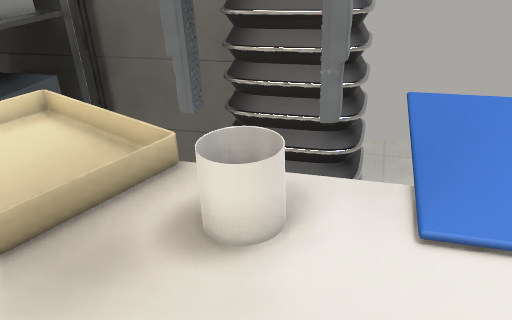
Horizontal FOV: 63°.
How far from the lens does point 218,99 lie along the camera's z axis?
1.65 metres

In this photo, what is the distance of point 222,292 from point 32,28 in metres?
1.83

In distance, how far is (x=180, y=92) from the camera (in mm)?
267

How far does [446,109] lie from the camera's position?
0.53m

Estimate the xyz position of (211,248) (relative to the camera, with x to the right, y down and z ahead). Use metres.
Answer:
(-0.034, 0.068, 0.320)

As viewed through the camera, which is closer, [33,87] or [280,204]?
[280,204]

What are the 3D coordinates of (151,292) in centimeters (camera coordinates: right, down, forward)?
(-7.0, 8.9, 28.1)

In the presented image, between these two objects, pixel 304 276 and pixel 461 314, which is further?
pixel 304 276

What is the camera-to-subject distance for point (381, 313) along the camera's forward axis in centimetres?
25.8

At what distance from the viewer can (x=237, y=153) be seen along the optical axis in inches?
14.21

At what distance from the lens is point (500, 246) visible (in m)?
0.30

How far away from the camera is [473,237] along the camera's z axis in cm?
30.5

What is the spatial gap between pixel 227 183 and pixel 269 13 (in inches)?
25.32

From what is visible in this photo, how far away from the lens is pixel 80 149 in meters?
0.48

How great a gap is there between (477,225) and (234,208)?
184 mm

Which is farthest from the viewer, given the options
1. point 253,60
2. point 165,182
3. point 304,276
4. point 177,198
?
point 253,60

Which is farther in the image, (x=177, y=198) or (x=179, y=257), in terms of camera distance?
(x=177, y=198)

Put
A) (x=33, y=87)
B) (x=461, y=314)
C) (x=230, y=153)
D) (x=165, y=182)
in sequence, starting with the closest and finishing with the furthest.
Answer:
(x=461, y=314) → (x=230, y=153) → (x=165, y=182) → (x=33, y=87)

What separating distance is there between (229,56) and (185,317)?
1.38m

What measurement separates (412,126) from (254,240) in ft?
0.88

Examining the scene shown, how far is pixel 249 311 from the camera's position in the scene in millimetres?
264

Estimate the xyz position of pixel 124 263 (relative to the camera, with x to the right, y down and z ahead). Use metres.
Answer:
(-0.097, 0.076, 0.308)

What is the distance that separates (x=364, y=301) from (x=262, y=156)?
14.4cm
